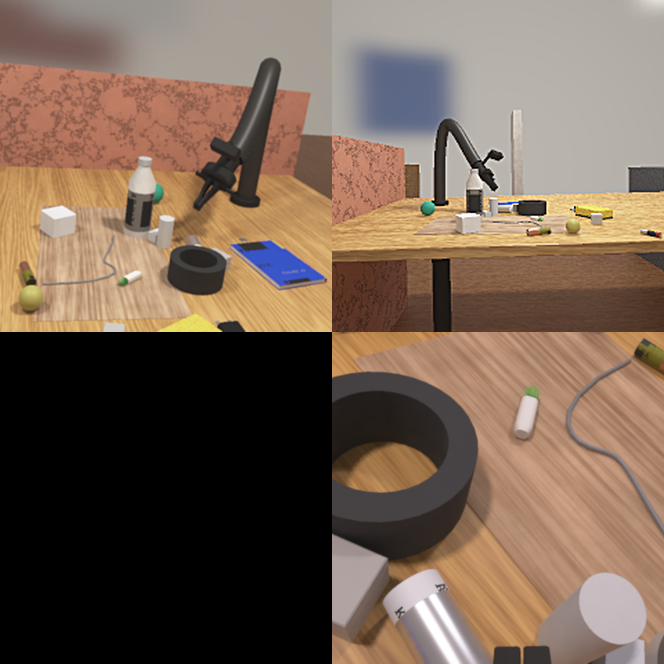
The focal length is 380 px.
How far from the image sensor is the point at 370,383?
0.793ft

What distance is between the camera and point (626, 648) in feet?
0.692

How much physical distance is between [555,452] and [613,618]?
168mm

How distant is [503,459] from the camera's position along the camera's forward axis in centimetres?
29.3

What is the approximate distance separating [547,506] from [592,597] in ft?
0.368

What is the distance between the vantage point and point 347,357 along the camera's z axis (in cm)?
32.0

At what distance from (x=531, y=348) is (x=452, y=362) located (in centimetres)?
8.7

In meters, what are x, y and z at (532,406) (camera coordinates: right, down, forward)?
(0.029, -0.075, 0.313)

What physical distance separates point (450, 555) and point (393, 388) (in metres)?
0.111

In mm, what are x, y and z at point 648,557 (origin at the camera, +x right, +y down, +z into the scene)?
(109, 43, 271)

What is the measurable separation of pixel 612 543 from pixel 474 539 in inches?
3.92

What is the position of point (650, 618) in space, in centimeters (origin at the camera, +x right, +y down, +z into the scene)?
(9.9, 7.9, 24.5)

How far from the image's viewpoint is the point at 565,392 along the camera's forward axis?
1.159 feet

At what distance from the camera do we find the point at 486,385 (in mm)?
336

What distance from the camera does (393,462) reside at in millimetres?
272

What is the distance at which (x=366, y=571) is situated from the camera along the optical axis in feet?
0.635

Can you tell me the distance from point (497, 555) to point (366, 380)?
13.9cm

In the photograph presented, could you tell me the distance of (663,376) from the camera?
40.4 cm
